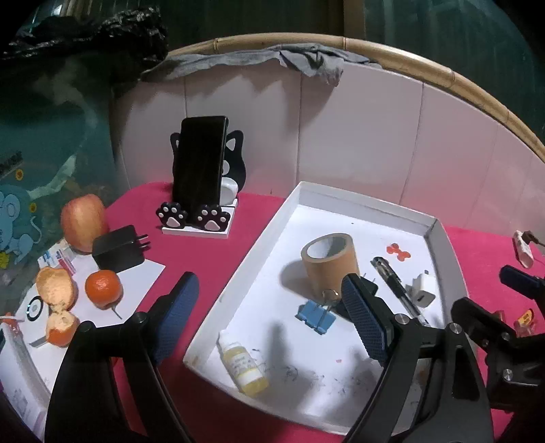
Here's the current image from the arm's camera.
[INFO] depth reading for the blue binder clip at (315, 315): 181 mm
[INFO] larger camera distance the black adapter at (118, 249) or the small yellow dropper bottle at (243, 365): the black adapter
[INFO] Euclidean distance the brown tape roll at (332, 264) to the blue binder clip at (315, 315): 53 mm
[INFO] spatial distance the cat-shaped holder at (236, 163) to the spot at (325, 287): 225 mm
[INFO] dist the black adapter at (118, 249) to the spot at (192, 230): 108 mm
